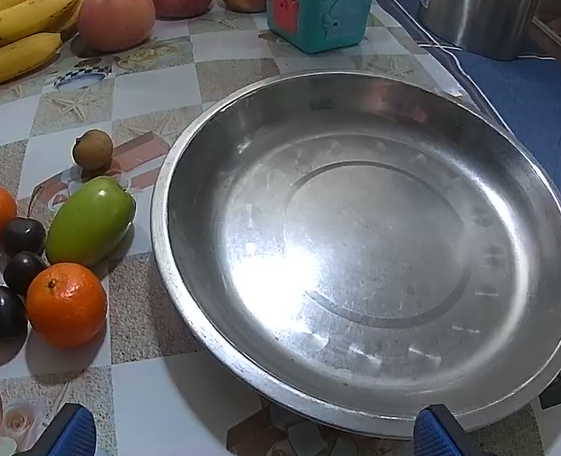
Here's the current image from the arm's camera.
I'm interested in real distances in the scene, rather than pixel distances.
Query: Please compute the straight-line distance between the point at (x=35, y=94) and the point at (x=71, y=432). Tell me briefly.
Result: 12.9 inches
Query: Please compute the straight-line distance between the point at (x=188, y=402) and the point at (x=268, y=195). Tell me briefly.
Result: 5.0 inches
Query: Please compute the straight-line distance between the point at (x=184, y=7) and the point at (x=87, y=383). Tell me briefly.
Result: 14.5 inches
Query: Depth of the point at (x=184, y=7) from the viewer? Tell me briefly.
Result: Maybe 15.3 inches.
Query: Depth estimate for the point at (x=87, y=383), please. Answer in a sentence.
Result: Its depth is about 6.9 inches.
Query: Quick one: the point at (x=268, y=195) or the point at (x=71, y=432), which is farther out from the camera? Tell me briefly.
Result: the point at (x=268, y=195)
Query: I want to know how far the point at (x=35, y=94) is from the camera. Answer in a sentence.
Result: That's 12.4 inches.
